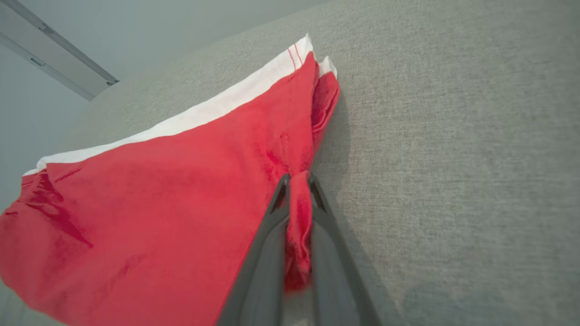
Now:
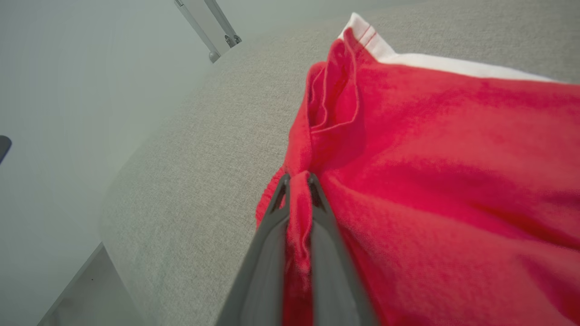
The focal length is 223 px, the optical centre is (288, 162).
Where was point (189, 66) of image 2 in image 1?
[65, 124]
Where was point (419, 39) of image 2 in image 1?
[185, 91]
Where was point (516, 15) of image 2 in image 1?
[240, 61]
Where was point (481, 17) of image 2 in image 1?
[223, 66]
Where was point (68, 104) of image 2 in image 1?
out of view
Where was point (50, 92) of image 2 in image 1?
out of view
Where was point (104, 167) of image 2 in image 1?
out of view
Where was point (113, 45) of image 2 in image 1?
out of view
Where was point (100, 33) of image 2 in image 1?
out of view
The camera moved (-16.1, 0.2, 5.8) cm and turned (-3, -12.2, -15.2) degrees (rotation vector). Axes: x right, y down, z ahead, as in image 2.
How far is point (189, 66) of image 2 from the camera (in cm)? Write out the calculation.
Same point in image 1: (65, 124)
Lens distortion: too large to triangulate
Depth ≈ 74.5 cm
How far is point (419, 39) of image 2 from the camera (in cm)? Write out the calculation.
Same point in image 1: (185, 91)
Lens distortion: small
With the camera's turn undone = (185, 91) rotated by (3, 12.2, 15.2) degrees = (258, 65)
Shift in x = 258 - 419 = -161 px
Pixels from centre = 258 - 288 = -30 px
Depth = (focal length × move right - pixels from centre × move ahead) / shift = (223 × (-16.1) - (-30) × 5.8) / (-161) = (-3590.3 - (-174)) / (-161) = -3416.3 / (-161) = 21.2 cm
